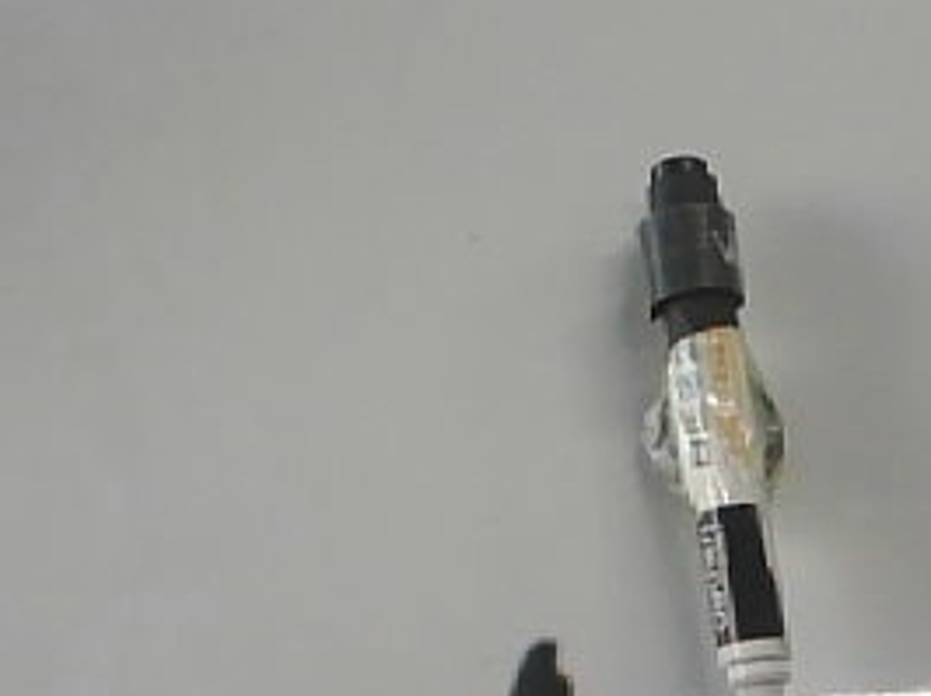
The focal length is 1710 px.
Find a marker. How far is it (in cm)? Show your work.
Location: (715, 424)
Endpoints: (705, 161), (721, 671)
Size in pixels = sqrt((721 - 705)^2 + (671 - 161)^2) = 510 px
True size: about 10.9 cm
Depth = focal length * true size / size in pixels = 1710 * 10.9 / 510 = 36.5 cm
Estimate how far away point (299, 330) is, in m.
0.387
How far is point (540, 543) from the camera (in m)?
0.371
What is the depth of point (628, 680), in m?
0.362
